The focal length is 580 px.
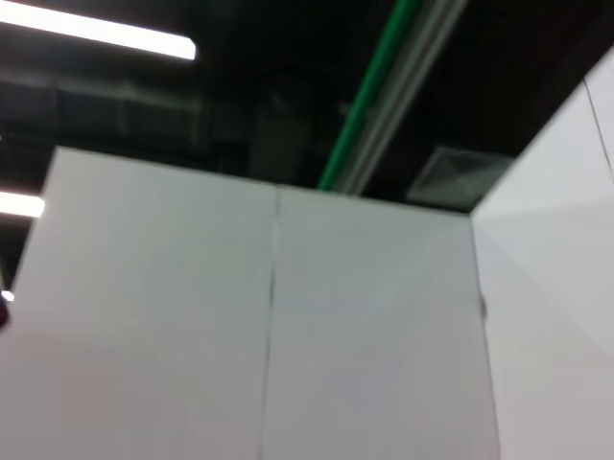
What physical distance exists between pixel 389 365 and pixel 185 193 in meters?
0.460

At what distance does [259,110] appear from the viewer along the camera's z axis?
2.983m

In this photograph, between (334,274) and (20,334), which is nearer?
(20,334)

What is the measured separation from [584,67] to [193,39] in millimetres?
1787

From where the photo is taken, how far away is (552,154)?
0.947 meters

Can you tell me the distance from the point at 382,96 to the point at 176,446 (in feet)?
6.838

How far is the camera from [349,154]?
298.5 cm

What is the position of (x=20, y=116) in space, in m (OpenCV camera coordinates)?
(-1.470, -0.584, 2.945)

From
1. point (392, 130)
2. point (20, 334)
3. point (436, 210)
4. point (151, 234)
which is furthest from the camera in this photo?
point (436, 210)

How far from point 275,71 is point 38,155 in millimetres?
1429

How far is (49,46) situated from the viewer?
104.33 inches

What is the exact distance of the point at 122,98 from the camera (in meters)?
2.856

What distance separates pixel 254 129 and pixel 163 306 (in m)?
2.269

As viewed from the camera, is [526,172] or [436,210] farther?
[436,210]

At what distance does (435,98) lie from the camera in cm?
280.8

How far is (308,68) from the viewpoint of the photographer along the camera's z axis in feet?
9.181

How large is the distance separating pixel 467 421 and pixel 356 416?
0.192m

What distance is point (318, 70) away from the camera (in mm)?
2819

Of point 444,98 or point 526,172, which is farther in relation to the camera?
point 444,98

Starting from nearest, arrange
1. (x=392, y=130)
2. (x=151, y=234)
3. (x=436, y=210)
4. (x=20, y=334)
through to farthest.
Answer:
(x=20, y=334) < (x=151, y=234) < (x=392, y=130) < (x=436, y=210)

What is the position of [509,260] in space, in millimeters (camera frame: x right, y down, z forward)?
(341, 48, 1012)

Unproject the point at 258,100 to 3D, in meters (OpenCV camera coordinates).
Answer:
(-0.277, -0.668, 2.928)

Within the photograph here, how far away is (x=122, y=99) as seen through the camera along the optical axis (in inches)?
112.47
